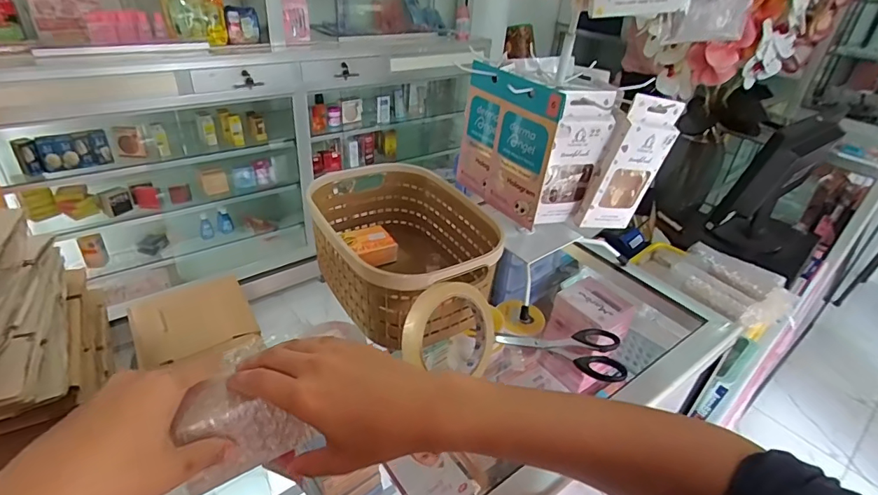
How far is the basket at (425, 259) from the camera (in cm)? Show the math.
Opposite edges: (315, 248), (503, 248)
True size parallel to the image plane ~ 20.6 cm
Size in pixels = 503 - 315 = 188 px
Focal length ~ 470 px
Depth = focal length * true size / size in pixels = 470 * 20.6 / 188 = 51.5 cm
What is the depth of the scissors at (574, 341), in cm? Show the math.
Opposite edges: (497, 333), (623, 380)
True size parallel to the image plane ~ 13.7 cm
Size in pixels = sqrt((623 - 497)**2 + (380 - 333)**2) = 134 px
Depth = focal length * true size / size in pixels = 470 * 13.7 / 134 = 48.1 cm
